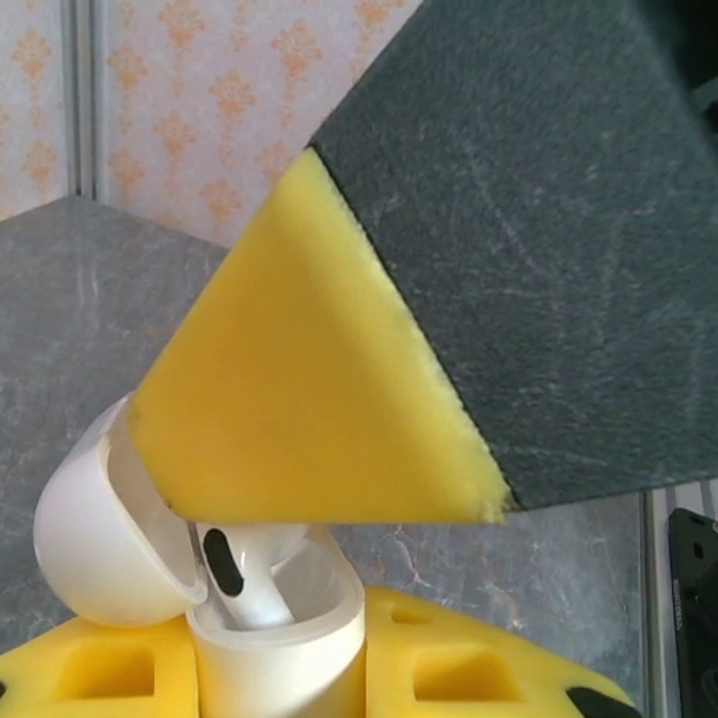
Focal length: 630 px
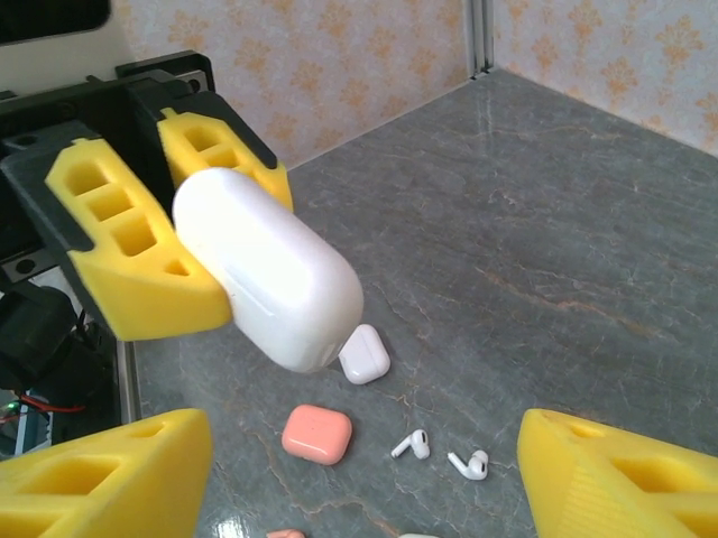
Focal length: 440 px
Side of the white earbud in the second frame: right.
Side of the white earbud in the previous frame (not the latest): left.
